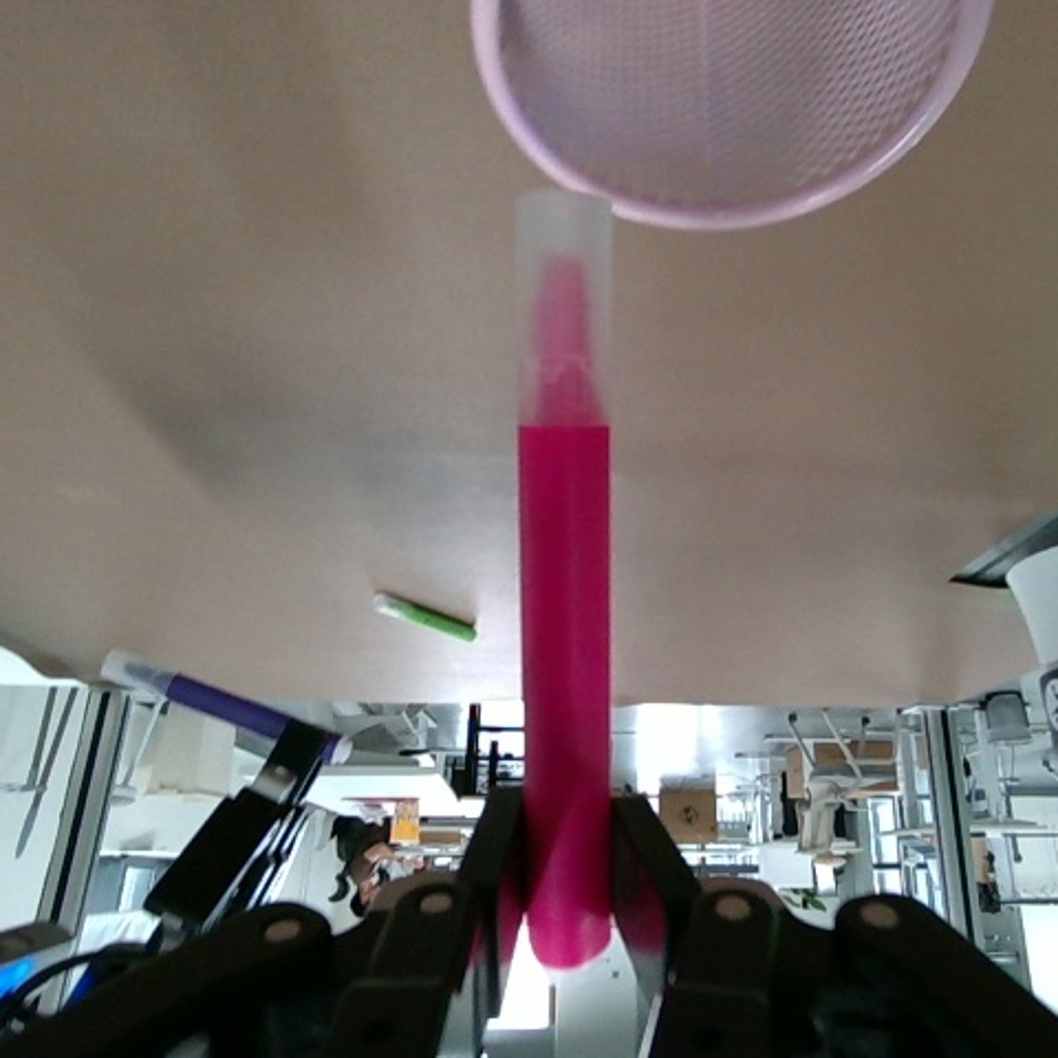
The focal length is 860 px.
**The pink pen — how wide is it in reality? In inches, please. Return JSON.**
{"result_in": 0.6}

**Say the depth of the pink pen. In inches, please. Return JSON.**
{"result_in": 5.5}

